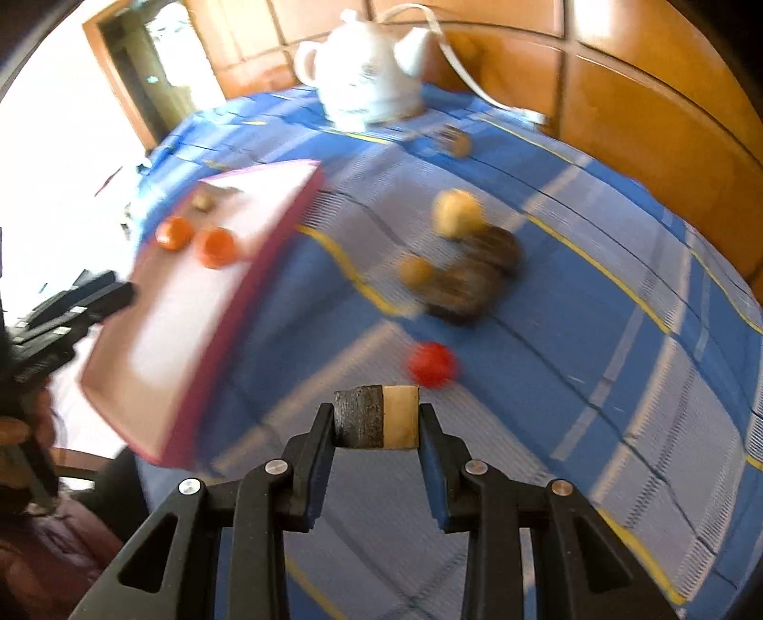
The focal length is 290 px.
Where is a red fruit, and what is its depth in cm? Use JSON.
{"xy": [433, 365], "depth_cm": 15.4}
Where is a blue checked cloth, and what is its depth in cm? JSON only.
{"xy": [613, 373], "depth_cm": 15.0}
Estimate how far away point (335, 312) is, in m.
0.199
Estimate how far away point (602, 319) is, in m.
0.169
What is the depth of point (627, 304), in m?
0.169
